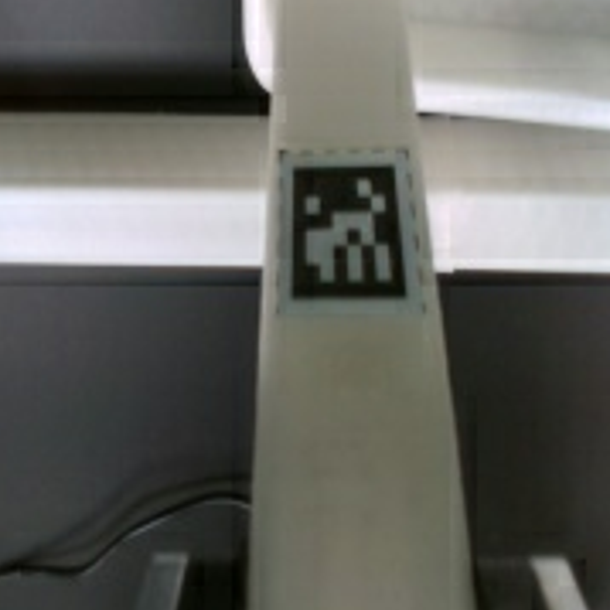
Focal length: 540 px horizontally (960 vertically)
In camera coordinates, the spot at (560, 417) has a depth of 28.2 centimetres.
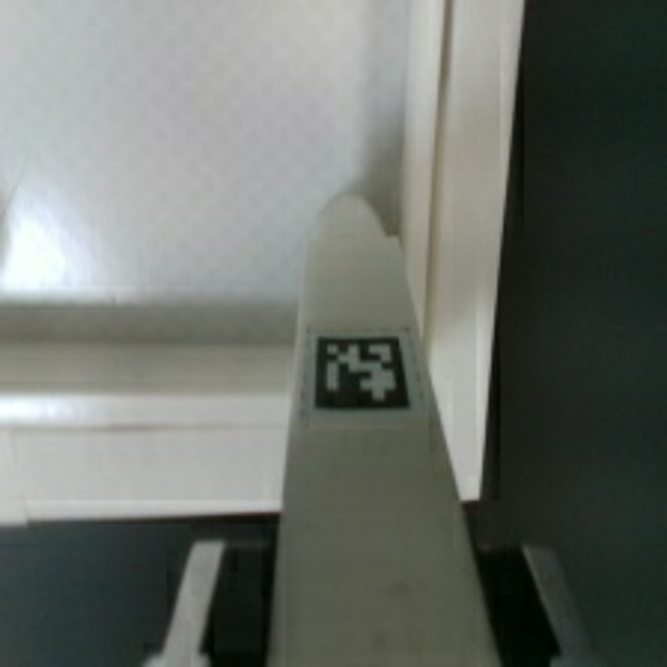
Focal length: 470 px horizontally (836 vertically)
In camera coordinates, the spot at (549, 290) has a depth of 19.4 centimetres.
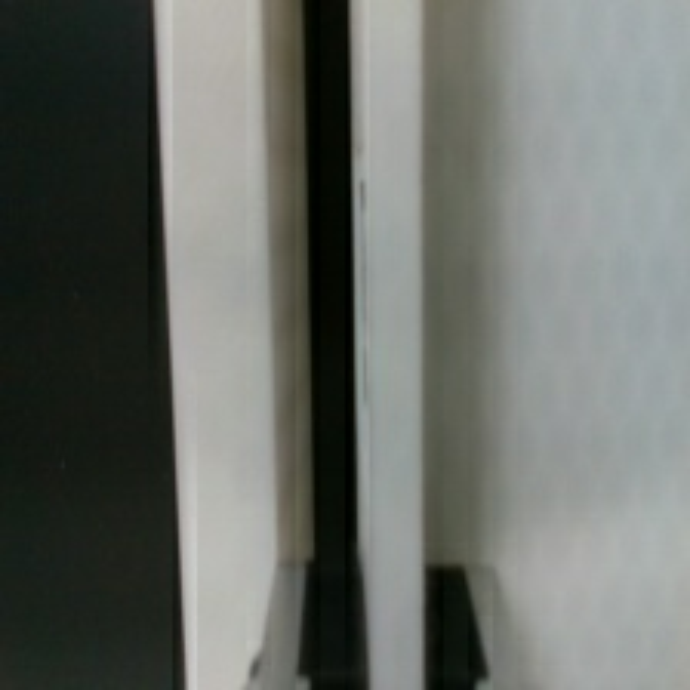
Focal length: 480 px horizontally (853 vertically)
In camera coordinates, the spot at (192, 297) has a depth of 9.3 centimetres.
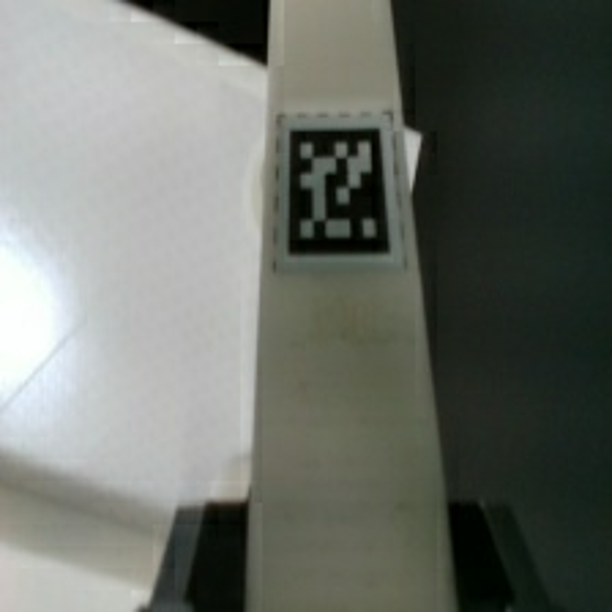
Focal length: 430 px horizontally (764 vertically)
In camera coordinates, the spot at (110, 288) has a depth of 19.7 centimetres.
